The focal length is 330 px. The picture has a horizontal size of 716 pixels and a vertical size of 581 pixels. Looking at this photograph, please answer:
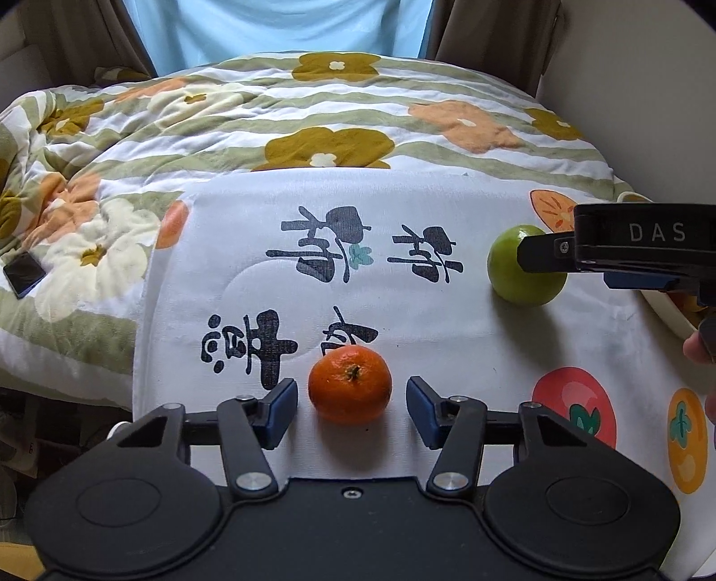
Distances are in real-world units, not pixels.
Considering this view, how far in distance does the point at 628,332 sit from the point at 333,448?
0.248 metres

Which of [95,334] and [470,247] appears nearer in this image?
[470,247]

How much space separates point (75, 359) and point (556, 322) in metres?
0.569

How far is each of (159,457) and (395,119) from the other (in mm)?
782

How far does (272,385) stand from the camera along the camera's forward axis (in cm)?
17.0

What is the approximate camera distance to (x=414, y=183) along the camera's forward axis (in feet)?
0.879

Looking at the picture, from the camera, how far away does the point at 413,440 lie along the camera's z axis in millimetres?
160

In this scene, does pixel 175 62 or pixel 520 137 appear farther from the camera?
pixel 175 62

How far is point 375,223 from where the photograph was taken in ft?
0.776

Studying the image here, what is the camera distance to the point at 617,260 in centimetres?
8.8

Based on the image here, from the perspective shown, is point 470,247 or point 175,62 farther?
point 175,62

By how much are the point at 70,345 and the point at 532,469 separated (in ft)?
1.761

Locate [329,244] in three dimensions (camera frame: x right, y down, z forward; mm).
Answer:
(-16, -44, 222)

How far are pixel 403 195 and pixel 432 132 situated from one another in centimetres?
52.0

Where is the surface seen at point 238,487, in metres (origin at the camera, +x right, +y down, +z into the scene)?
(-0.023, 0.037, 0.059)

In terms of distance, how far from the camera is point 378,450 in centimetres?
15.6

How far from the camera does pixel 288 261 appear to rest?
0.212 meters

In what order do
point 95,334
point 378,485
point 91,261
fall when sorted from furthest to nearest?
point 91,261, point 95,334, point 378,485

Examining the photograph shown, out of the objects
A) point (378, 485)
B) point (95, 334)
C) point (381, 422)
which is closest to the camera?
point (378, 485)

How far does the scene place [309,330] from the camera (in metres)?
0.188

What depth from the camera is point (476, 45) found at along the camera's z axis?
982 mm

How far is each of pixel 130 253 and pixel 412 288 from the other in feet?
1.497

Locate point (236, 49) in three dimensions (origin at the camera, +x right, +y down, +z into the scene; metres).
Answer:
(-0.484, -1.096, 1.018)
